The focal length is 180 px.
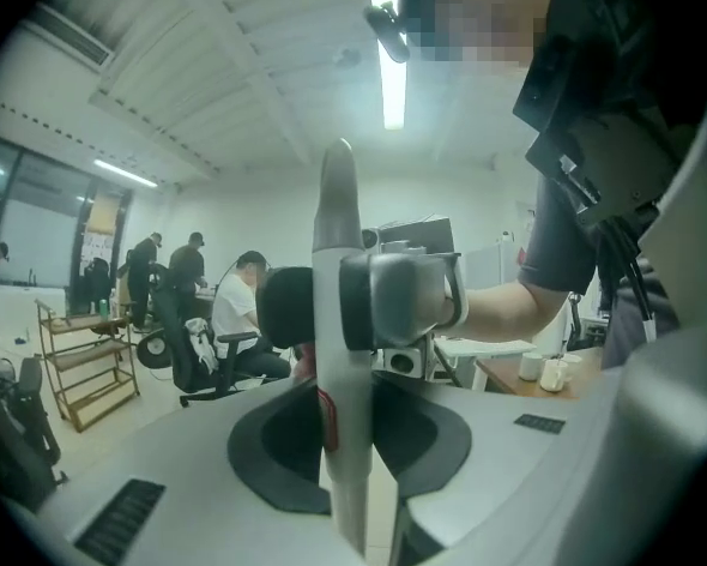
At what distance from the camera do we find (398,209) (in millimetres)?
2062

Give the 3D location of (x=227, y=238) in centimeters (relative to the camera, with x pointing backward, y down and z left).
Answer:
(-234.8, -67.8, 191.9)

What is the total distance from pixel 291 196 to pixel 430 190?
1836 millimetres

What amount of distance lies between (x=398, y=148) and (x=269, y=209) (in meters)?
1.974

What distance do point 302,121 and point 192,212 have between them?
101.16 inches

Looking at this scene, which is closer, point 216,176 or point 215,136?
point 215,136

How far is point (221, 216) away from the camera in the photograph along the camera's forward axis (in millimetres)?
2381

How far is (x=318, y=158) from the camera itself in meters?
2.233

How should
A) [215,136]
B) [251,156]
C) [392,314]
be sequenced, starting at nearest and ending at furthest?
[392,314] → [215,136] → [251,156]

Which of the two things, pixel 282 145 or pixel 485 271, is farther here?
pixel 282 145

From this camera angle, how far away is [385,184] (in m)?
2.093

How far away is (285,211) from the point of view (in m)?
2.246

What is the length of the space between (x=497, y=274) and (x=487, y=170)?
168.6 cm

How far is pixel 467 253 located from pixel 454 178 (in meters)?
1.049

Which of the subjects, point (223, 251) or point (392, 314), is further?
point (223, 251)

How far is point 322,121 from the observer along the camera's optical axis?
5.444 ft

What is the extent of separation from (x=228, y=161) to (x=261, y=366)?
10.297ft

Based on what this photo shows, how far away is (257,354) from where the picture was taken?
3.663 ft

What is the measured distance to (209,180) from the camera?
2465mm

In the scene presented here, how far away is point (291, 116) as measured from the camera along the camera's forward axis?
5.006ft

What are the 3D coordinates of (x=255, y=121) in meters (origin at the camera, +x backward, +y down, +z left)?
(-1.540, -1.945, 1.157)

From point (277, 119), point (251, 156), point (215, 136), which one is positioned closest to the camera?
point (277, 119)

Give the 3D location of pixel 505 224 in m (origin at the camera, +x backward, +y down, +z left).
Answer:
(-1.863, -0.717, -1.929)
